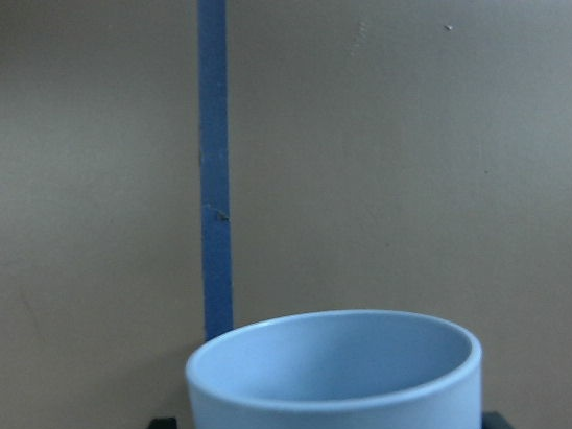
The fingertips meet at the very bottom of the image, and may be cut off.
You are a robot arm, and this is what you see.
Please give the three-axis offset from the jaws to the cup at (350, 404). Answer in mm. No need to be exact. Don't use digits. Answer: four millimetres to the right, twenty-five millimetres up, thirty-nine millimetres back
